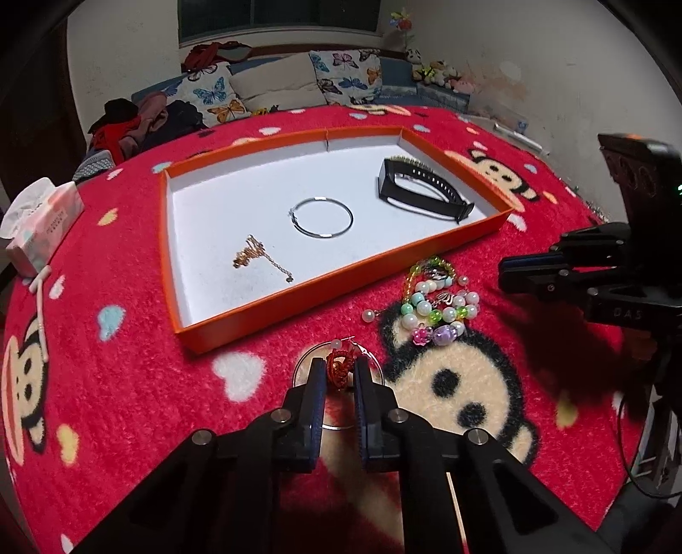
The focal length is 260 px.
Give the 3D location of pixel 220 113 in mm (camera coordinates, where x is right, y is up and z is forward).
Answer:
(-688, 1039, 1095)

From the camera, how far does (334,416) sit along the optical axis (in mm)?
127

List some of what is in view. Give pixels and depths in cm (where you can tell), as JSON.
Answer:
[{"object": "white stick", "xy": [39, 310]}, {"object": "tissue pack", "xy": [42, 226]}, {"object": "red monkey-print cloth", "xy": [127, 276], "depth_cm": 16.1}, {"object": "silver hoop", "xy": [322, 232]}, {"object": "gold chain", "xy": [255, 253]}, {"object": "black watch band", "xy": [389, 180]}]

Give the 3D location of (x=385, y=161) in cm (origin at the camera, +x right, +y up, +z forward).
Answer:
(4.3, 13.4, 23.3)

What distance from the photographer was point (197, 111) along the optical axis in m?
1.026

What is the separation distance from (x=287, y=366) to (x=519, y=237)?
271mm

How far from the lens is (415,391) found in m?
0.137

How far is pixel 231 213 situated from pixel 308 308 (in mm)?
116

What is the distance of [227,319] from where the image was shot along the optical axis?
122mm

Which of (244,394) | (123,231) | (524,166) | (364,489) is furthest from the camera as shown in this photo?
(524,166)

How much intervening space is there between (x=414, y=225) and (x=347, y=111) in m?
0.336

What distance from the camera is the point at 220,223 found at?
19.4 cm

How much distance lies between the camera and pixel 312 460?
0.224ft

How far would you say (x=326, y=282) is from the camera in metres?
0.143

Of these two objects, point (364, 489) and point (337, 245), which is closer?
point (364, 489)

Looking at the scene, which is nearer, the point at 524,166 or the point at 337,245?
the point at 337,245

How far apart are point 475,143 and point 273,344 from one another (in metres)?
0.487

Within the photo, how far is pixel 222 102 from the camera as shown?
3.633 feet
